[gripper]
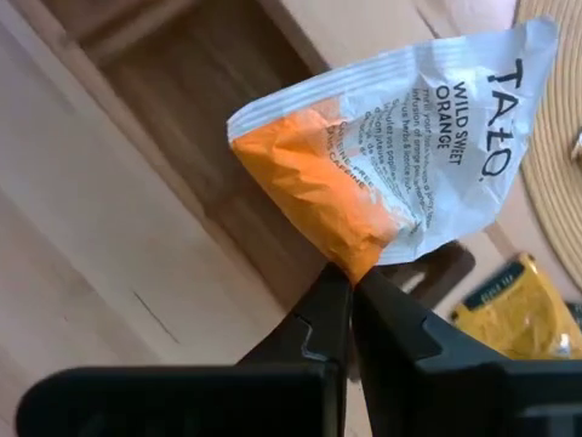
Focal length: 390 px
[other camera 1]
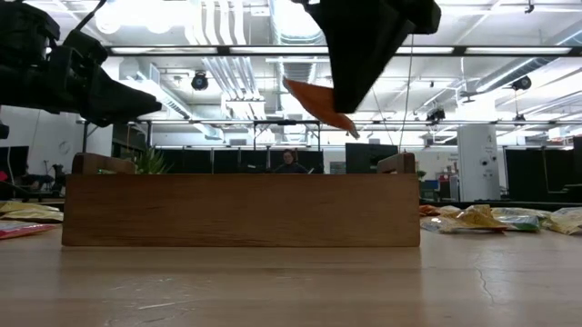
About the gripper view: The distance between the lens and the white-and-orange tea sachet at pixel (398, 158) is 3.7 in.
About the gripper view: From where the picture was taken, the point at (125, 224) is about 7.5 in away.
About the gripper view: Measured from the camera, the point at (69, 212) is 7.3 in away.
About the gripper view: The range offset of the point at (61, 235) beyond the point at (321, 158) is 3.8 in.
